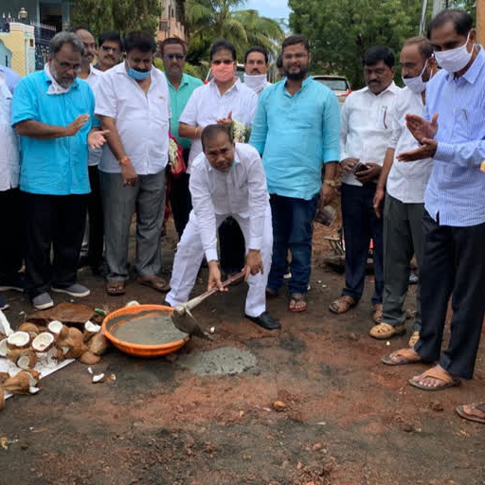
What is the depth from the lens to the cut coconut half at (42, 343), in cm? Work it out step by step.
Edge pixels: (50, 332), (34, 350)
Real span parallel to the image plane ≈ 15.7 cm
Span in the image = √((50 - 34)² + (350 - 332)²) = 24 px
Focal length ≈ 590 px
Depth = focal length × real span / span in the image = 590 × 15.7 / 24 = 386.0 cm
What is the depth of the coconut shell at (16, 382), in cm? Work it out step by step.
Edge pixels: (4, 381), (32, 381)
Real span parallel to the image plane ≈ 16.4 cm
Span in the image = 32 - 4 = 28 px
Depth = focal length × real span / span in the image = 590 × 16.4 / 28 = 345.6 cm
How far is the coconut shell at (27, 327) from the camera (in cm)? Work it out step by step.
Edge pixels: (19, 326), (39, 330)
Real span parallel to the image plane ≈ 14.4 cm
Span in the image = √((39 - 19)² + (330 - 326)²) = 20 px
Depth = focal length × real span / span in the image = 590 × 14.4 / 20 = 424.8 cm
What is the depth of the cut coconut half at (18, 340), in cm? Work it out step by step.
Edge pixels: (6, 339), (31, 339)
Real span parallel to the image plane ≈ 15.9 cm
Span in the image = 31 - 6 = 25 px
Depth = focal length × real span / span in the image = 590 × 15.9 / 25 = 375.2 cm
